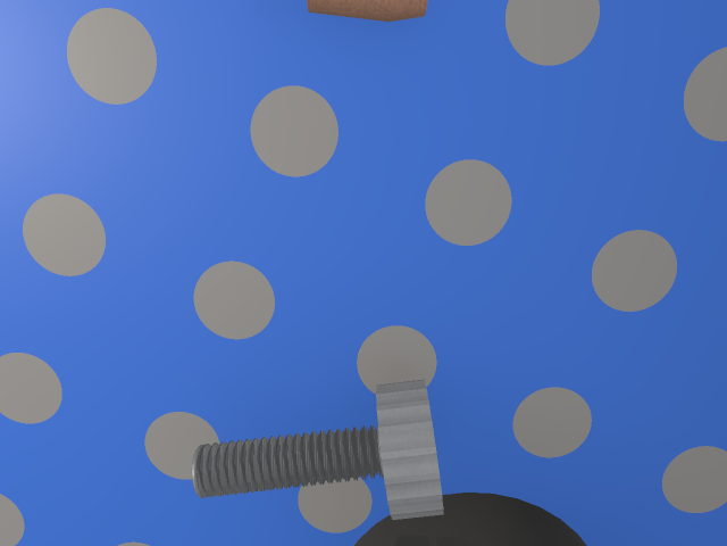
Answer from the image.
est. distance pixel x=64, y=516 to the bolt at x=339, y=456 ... 3.3 in.
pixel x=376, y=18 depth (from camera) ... 4.3 in.
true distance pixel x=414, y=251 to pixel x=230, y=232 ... 1.7 in.
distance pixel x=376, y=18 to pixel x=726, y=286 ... 3.9 in.
